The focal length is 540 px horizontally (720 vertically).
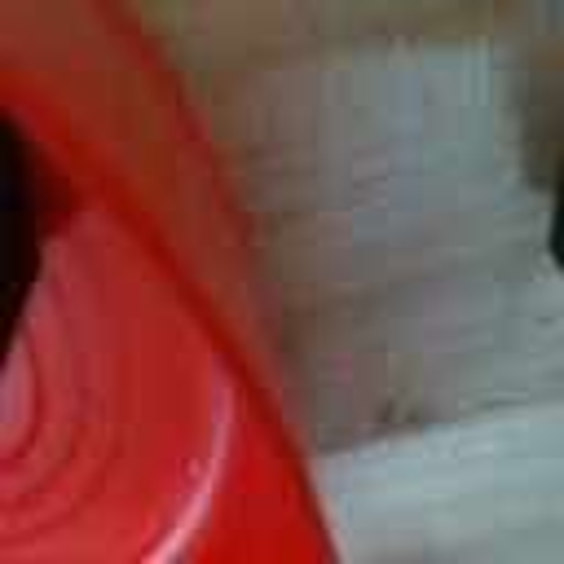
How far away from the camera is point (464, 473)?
93mm

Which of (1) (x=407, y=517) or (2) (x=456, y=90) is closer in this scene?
(2) (x=456, y=90)

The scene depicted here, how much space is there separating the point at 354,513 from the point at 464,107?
0.055m

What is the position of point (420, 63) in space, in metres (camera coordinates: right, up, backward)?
(0.017, 0.020, -0.067)

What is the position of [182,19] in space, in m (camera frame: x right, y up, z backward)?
(-0.012, 0.023, -0.065)

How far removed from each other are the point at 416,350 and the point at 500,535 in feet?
0.117

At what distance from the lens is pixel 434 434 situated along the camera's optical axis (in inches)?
3.55

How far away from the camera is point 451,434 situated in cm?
9.0

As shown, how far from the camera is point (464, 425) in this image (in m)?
0.089

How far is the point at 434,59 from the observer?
0.067 m

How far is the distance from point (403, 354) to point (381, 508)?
25 mm

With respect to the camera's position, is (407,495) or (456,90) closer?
(456,90)

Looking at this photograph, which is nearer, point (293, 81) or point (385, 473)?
point (293, 81)

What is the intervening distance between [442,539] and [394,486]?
0.014 m

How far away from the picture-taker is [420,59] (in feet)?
0.220

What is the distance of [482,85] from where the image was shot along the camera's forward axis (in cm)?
6.8

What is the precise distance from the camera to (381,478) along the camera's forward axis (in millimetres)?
93
